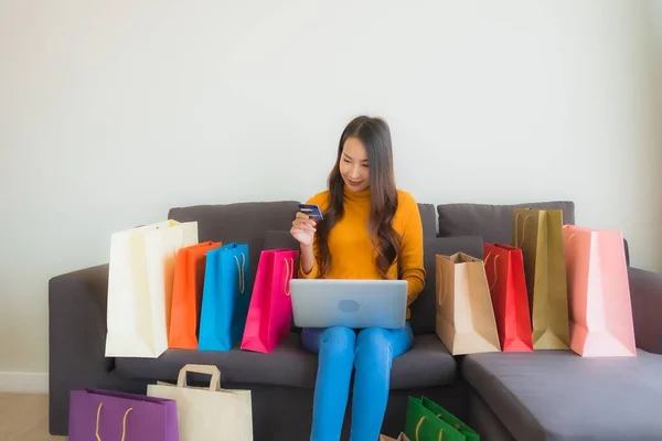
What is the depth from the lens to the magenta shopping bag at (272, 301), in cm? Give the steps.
Opposite edges: (284, 249), (263, 353)
Real span across the line of sight ~ 34.1 cm
Apparent span = sqrt((284 - 263)**2 + (353 - 249)**2) = 106 px
Focal length ~ 540 px
Depth = focal length * real span / apparent span = 540 * 34.1 / 106 = 173.7 cm
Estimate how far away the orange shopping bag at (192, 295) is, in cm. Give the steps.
Opposite edges: (200, 242), (175, 348)
Real span across the line of sight ~ 35.3 cm
Apparent span = sqrt((200 - 175)**2 + (348 - 242)**2) = 109 px
Depth = focal length * real span / apparent span = 540 * 35.3 / 109 = 174.9 cm
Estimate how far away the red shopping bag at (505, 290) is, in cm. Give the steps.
Opposite edges: (501, 244), (515, 351)
Real span across the line of sight ~ 33.6 cm
Apparent span = sqrt((515 - 501)**2 + (351 - 244)**2) = 108 px
Depth = focal length * real span / apparent span = 540 * 33.6 / 108 = 168.0 cm
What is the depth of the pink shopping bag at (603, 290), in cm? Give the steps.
Opposite edges: (595, 229), (603, 356)
Real span across the line of sight ~ 38.4 cm
Apparent span = sqrt((603 - 595)**2 + (356 - 229)**2) = 127 px
Depth = focal length * real span / apparent span = 540 * 38.4 / 127 = 163.3 cm
